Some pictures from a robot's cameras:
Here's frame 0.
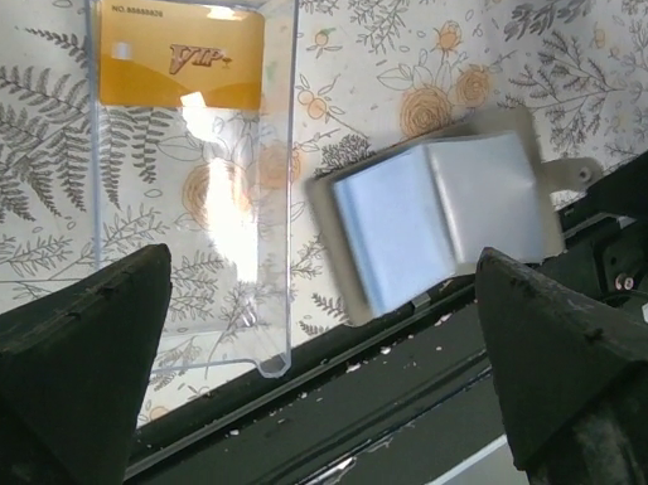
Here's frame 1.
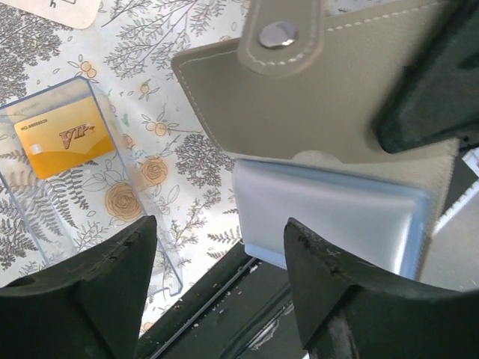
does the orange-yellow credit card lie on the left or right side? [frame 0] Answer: Left.
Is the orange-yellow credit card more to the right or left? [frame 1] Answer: Left.
